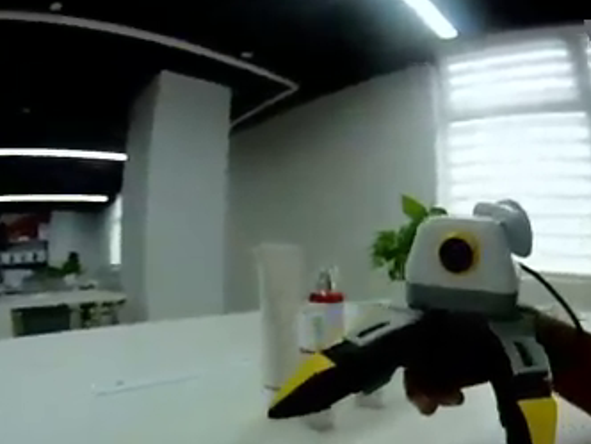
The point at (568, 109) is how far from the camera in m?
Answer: 2.02 m
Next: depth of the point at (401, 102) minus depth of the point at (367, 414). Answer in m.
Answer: 2.60 m
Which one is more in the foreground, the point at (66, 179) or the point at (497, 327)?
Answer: The point at (497, 327)
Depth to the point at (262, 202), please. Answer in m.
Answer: 4.04 m
